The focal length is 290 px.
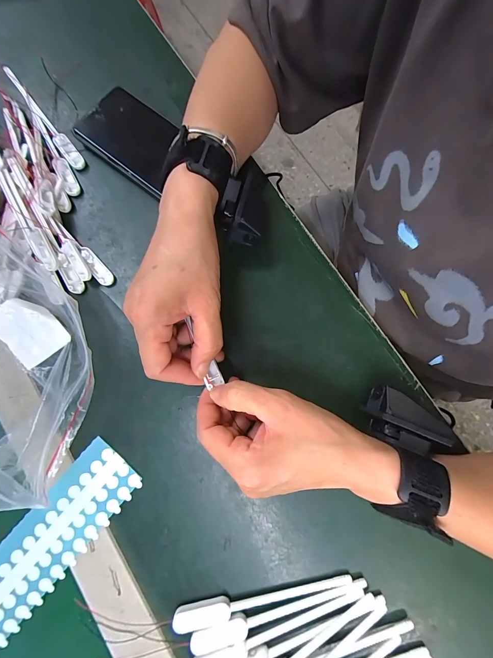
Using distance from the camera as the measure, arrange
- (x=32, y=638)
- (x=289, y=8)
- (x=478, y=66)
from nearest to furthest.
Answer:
(x=478, y=66), (x=289, y=8), (x=32, y=638)

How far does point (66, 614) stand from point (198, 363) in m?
0.239

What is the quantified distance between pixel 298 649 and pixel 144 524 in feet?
0.507

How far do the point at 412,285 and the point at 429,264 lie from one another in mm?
29

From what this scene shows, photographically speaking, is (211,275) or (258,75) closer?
(211,275)

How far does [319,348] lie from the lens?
0.274m

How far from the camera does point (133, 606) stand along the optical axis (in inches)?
9.55

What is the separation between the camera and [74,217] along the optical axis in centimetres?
30.2

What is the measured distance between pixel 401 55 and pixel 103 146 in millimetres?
280

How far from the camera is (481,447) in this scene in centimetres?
92.7

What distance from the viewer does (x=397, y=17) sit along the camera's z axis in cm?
19.4

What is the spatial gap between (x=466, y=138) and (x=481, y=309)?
0.401 ft

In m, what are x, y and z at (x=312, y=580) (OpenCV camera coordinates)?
(0.056, 0.209, 0.244)

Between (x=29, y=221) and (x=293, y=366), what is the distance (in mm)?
283

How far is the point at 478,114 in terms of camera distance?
179 mm

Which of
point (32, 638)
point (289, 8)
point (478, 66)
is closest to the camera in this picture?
point (478, 66)

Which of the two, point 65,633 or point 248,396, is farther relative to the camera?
point 65,633

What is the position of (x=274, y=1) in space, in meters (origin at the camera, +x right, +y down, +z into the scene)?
(0.023, -0.257, 0.219)

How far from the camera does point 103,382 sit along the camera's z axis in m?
0.277

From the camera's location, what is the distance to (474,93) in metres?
0.176

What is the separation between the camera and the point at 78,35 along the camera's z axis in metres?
0.338

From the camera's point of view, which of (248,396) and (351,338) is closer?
(248,396)

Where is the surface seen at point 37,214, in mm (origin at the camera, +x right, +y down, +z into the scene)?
(-198, -109, 277)
